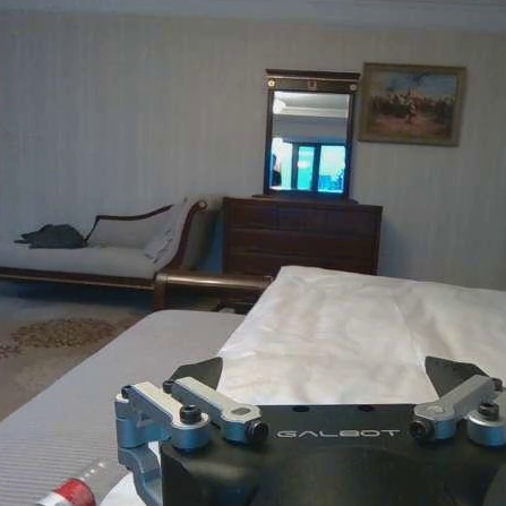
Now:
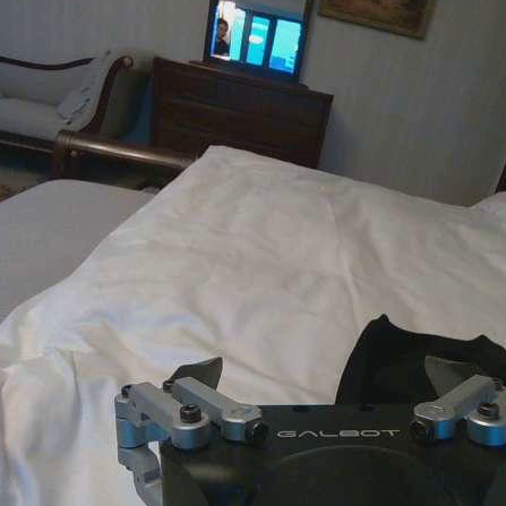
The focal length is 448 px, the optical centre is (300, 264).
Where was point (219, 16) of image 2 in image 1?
[273, 153]
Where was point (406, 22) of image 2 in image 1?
[439, 134]
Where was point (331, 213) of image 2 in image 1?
[399, 313]
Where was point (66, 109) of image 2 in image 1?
[152, 250]
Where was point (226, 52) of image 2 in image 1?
[279, 181]
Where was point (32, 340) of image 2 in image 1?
hidden
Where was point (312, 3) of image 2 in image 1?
[352, 132]
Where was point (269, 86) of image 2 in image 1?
[324, 206]
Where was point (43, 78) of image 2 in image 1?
[132, 227]
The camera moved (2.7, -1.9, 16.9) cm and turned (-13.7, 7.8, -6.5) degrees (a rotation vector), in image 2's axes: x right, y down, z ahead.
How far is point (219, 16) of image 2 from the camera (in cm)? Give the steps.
Same point in image 1: (273, 153)
Lens distortion: small
With the camera's turn undone = (273, 153) rotated by (13.7, -7.8, 6.5) degrees = (226, 20)
Parallax in x = 226 - 219 = 7 px, too small to triangulate
Estimated depth ≈ 308.2 cm
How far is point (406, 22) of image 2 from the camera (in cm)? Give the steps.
Same point in image 1: (439, 134)
Lens distortion: small
With the camera's turn undone = (439, 134) rotated by (13.7, -7.8, 6.5) degrees = (406, 29)
Parallax in y = 29 - 22 = 7 px, too small to triangulate
Estimated depth ≈ 318.1 cm
